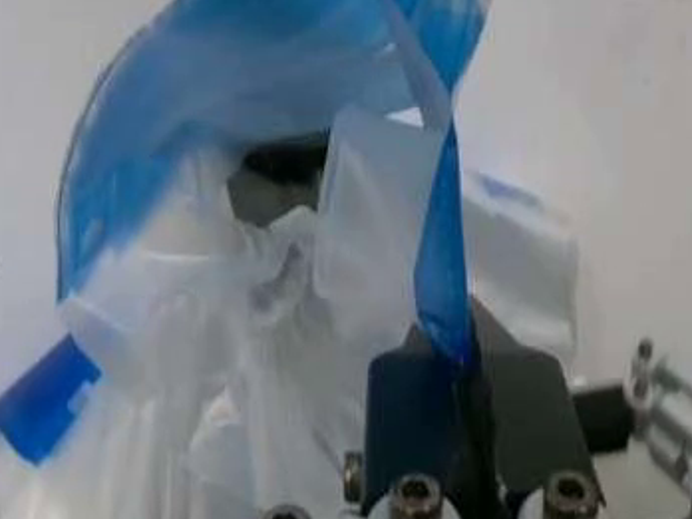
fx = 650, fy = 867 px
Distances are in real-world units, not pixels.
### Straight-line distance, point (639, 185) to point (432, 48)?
0.384 m.

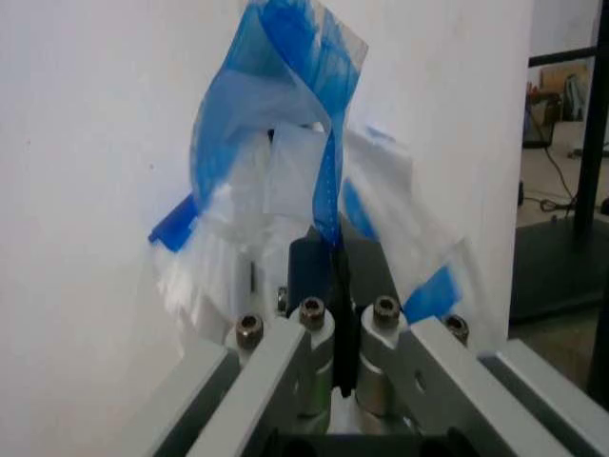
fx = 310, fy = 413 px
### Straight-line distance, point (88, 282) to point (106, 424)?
0.115 m.

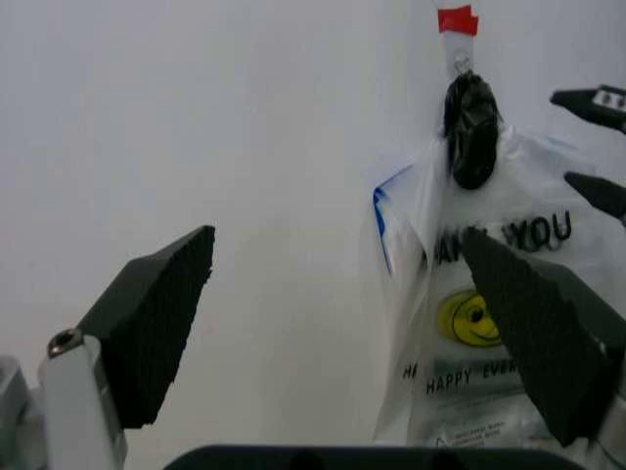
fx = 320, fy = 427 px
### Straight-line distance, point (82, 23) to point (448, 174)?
0.528 m.

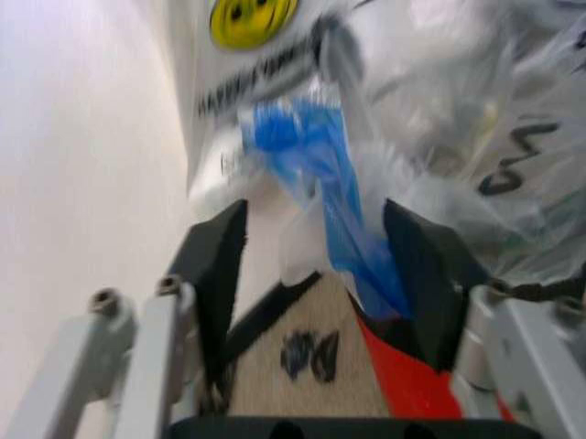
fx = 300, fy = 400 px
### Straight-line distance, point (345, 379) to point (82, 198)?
0.390 m.

